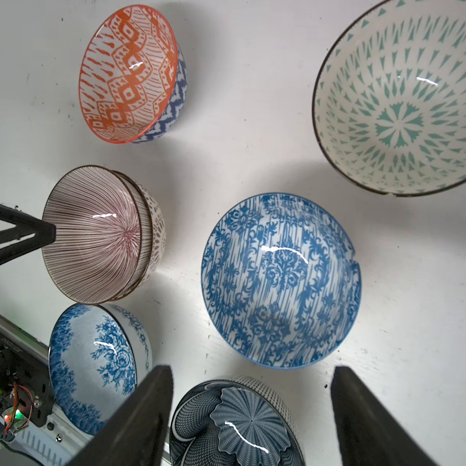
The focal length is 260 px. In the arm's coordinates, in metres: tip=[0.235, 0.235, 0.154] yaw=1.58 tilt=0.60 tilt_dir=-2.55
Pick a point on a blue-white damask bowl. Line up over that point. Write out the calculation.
Blue-white damask bowl: at (279, 278)
Going straight down, the gripper lands at: (302, 300)
Offset right in the image ~ -0.022 m
Offset up in the image ~ 0.015 m
Image right, in the arm's axes = (cos(yaw), sin(yaw)) = (cos(1.58), sin(1.58)) = (-0.009, 1.000)
Image up, in the arm's axes = (-sin(yaw), cos(yaw)) = (-1.000, -0.009)
Move = offset right * image right + offset up * image up = -0.022 * (-0.009, 1.000) + 0.015 * (-1.000, -0.009) = (-0.015, -0.022) m
New position = tip + move = (0.235, 0.235) + (-0.015, -0.022) = (0.220, 0.213) m
Length of the move = sqrt((-0.015)**2 + (-0.022)**2) = 0.027 m
Lined up before moving (within 0.02 m)? 0.027 >= 0.02, so no
